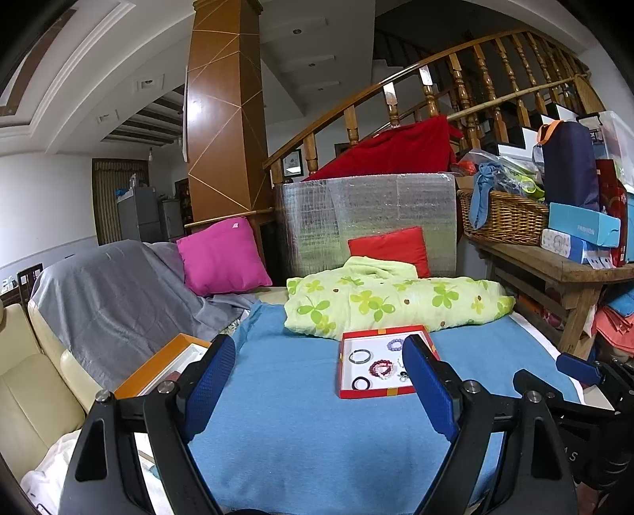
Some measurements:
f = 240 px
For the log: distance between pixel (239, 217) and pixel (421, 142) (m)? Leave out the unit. 1.054
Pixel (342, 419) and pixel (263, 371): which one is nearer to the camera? pixel (342, 419)
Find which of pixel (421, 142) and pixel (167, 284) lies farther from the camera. pixel (421, 142)
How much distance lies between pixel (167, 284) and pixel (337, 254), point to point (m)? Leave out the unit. 0.914
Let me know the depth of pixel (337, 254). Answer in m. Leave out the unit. 1.389
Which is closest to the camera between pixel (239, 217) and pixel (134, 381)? pixel (134, 381)
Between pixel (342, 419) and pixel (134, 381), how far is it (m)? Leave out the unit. 0.571
